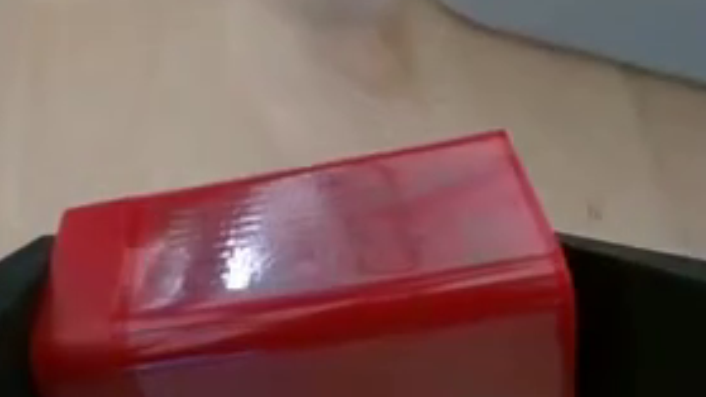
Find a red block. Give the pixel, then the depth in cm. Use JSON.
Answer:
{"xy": [304, 332], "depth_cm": 8.0}

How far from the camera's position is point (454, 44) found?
0.196 meters

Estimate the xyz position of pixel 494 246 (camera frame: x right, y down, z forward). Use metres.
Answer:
(0.013, 0.005, 0.084)

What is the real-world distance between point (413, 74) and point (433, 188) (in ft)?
0.339

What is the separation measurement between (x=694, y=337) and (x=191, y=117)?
12.2cm

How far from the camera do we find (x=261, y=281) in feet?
0.269

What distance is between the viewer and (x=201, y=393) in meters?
0.083

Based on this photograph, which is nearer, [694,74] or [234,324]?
[234,324]

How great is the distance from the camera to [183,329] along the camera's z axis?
0.079 metres

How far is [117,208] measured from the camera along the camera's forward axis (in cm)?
9.2

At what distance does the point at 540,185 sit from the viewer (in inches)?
7.11

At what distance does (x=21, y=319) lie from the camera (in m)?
0.082

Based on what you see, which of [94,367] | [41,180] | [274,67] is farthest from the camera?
[274,67]

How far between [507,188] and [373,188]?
0.55 inches

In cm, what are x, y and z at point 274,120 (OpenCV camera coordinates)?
(-1.8, -1.7, 18.1)

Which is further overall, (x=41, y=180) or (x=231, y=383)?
(x=41, y=180)

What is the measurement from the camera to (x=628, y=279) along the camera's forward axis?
8.9cm

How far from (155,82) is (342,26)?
0.046 meters
